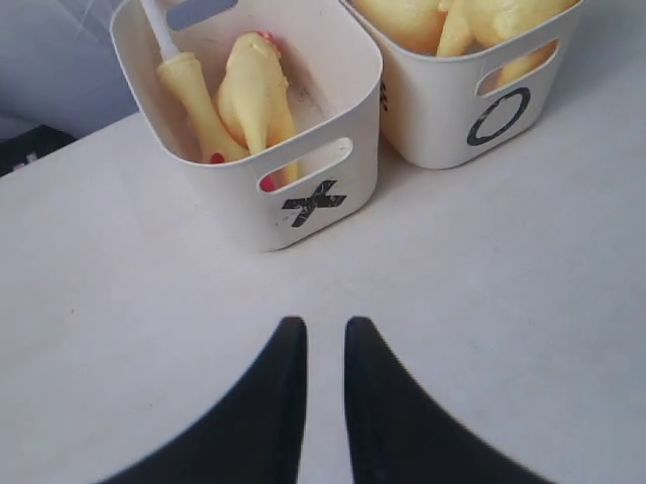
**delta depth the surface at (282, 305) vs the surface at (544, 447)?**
3.3 inches

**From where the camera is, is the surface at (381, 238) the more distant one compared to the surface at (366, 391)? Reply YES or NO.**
YES

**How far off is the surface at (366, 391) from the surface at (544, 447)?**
13.1 inches

